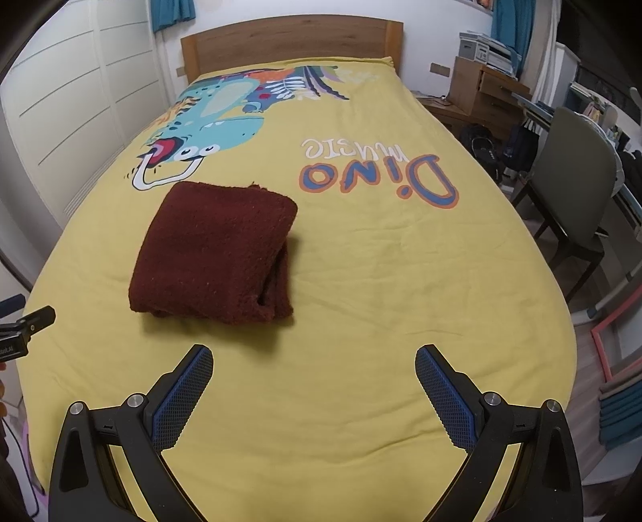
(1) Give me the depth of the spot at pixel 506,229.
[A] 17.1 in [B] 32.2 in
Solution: [A]
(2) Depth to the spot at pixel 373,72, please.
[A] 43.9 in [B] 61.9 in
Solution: [A]
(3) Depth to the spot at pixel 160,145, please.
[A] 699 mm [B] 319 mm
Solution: [A]
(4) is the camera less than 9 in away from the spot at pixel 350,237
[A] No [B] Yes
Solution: [A]
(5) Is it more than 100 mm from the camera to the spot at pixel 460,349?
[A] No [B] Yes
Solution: [B]
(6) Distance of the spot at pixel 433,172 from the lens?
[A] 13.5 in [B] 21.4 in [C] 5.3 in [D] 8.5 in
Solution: [B]
